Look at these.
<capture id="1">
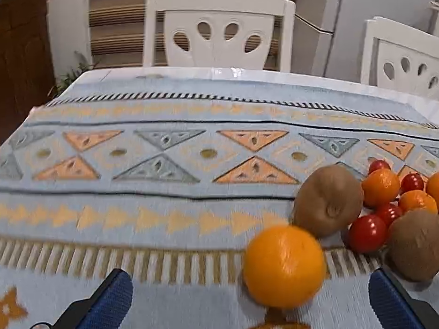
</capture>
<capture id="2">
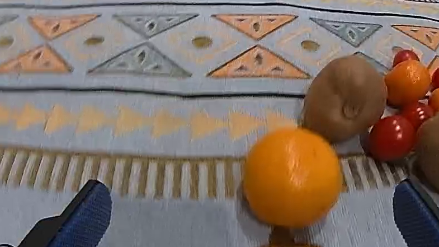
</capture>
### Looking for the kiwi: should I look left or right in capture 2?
right

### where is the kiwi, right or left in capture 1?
right

